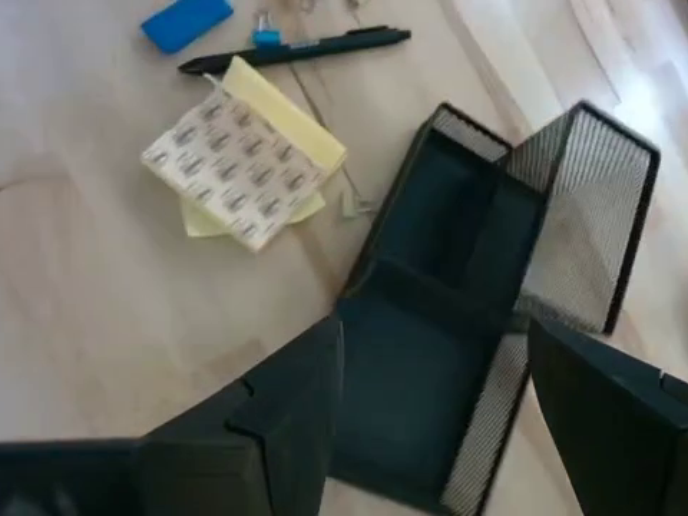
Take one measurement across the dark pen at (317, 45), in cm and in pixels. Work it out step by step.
Real size ≈ 14.2 cm
Edge pixels: (179, 69), (408, 31)
Size in pixels = √((408 - 179)² + (69 - 31)²) = 232 px
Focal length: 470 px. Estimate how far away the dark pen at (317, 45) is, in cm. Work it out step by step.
Depth = focal length · real size / size in pixels = 470 · 14.2 / 232 = 28.8 cm
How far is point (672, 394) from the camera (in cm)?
6.8
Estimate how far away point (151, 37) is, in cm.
25.2
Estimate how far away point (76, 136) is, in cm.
23.9
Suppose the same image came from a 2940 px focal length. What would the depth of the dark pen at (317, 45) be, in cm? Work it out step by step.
Depth = focal length · real size / size in pixels = 2940 · 14.2 / 232 = 179.9 cm
